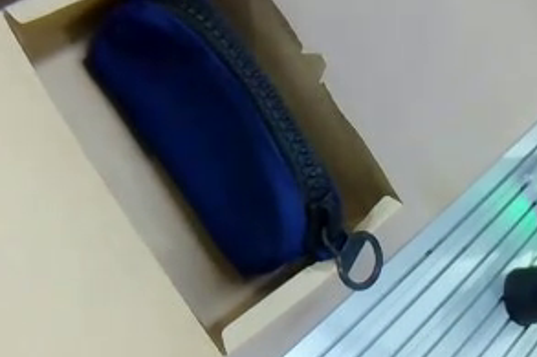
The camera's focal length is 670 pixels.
Hit the navy pouch at (x=171, y=64) sideways toward the farthest side edge of the frame. Which way is that, left or right?
right
Would rotating the camera to the right push the navy pouch at (x=171, y=64) further from the centre of view?
yes
